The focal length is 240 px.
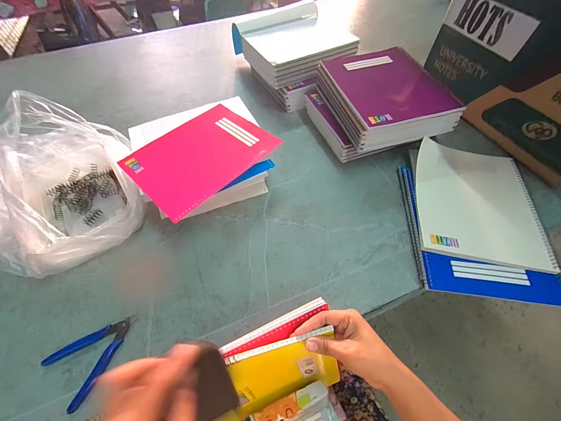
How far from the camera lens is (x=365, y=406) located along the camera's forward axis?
42.3cm

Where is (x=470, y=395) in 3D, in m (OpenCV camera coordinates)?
(0.869, 0.846, 1.110)

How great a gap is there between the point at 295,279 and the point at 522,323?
53.64 inches

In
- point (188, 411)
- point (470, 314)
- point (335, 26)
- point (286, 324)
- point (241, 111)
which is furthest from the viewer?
point (470, 314)

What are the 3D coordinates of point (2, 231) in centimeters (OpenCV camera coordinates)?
(-45.9, 3.5, 40.1)

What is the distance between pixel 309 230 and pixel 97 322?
373 millimetres

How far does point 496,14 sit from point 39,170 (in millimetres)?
989

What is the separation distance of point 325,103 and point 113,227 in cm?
50.2

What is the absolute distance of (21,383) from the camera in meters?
0.341

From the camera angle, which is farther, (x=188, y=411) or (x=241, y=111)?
(x=241, y=111)

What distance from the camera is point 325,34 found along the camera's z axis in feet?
2.195

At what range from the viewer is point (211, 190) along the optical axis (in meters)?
0.413

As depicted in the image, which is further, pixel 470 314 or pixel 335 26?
pixel 470 314

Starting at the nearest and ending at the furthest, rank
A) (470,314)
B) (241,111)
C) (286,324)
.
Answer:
(286,324), (241,111), (470,314)

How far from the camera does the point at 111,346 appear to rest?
0.358 m

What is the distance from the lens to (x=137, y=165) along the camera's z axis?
0.454 m

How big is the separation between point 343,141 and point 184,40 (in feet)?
2.926

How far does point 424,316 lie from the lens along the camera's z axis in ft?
3.869

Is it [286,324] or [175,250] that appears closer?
[286,324]

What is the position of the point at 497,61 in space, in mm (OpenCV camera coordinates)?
(455, -312, 509)

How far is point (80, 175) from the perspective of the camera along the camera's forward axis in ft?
1.738

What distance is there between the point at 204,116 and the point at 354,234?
40.1 centimetres

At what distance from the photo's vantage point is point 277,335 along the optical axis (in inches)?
12.50
